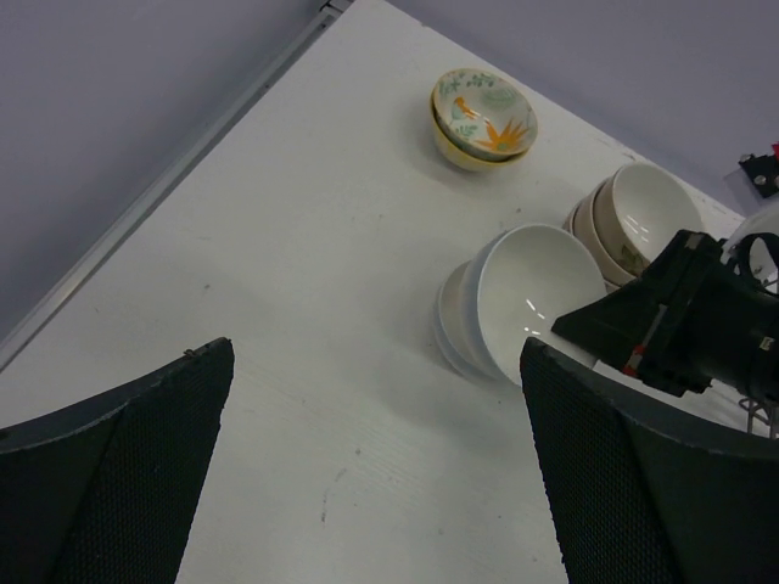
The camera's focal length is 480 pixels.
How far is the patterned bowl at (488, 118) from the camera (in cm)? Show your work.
True size ≈ 12.4 cm
Opposite edges: (437, 81), (529, 147)
Size in pixels = √((529 − 437)² + (147 − 81)²) = 113 px
Depth = focal length × true size / size in pixels = 480 × 12.4 / 113 = 52.7 cm
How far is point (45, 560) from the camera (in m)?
0.074
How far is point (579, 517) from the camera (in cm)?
10.2
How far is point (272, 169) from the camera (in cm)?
47.8
